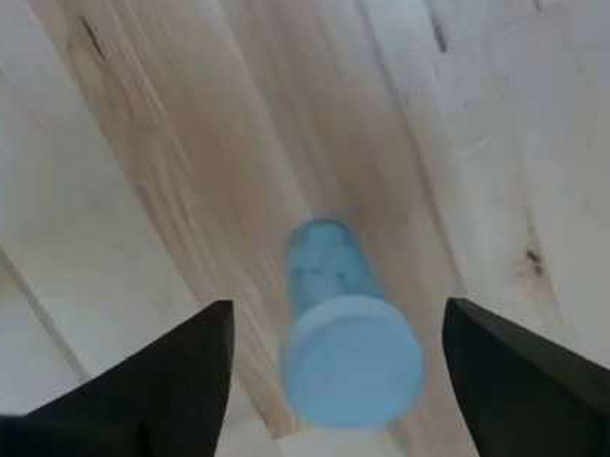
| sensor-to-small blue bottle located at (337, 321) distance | 81 mm |
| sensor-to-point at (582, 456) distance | 62 mm |
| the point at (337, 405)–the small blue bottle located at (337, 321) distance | 17 mm |
